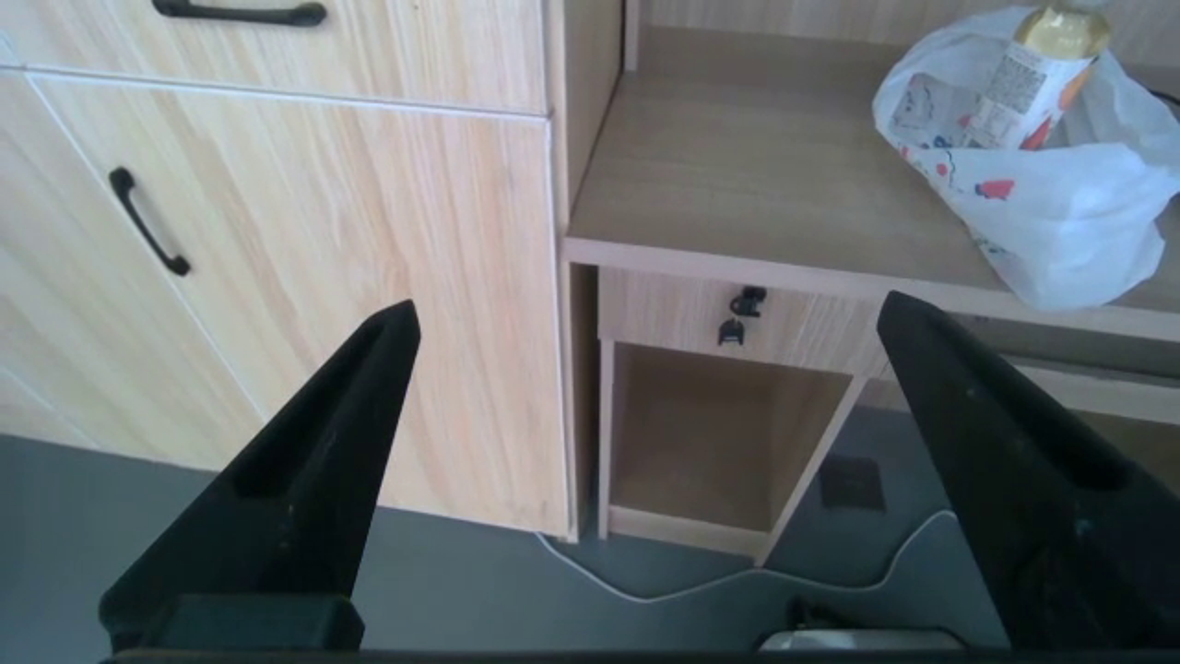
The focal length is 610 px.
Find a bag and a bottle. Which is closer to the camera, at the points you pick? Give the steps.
Bag: pixel (1059, 205), depth ~ 43.3 cm
Bottle: pixel (1062, 34), depth ~ 49.1 cm
Comparison: 43.3 < 49.1
Answer: bag
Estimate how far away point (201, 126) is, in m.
0.49
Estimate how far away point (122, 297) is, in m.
0.68
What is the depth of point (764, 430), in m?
1.03
